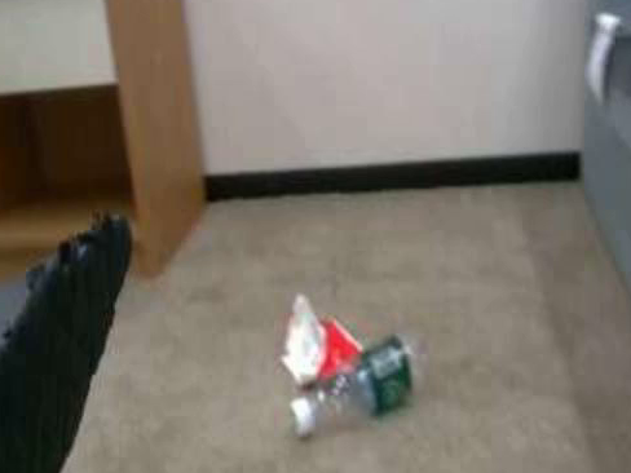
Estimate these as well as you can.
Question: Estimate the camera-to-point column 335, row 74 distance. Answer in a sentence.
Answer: From where the picture was taken, point column 335, row 74 is about 53.6 in away.

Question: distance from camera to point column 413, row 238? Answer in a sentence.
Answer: Seen from the camera, point column 413, row 238 lies at a depth of 47.0 in.

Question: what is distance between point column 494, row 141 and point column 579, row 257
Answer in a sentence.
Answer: The vector from point column 494, row 141 to point column 579, row 257 has a length of 13.4 in.

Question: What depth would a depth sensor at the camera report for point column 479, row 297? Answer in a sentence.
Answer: Point column 479, row 297 sits 39.2 in from the camera.

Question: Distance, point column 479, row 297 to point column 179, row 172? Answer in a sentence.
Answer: Point column 179, row 172 lies at a distance from point column 479, row 297 of about 25.6 in.

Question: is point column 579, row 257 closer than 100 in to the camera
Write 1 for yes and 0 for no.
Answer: 1

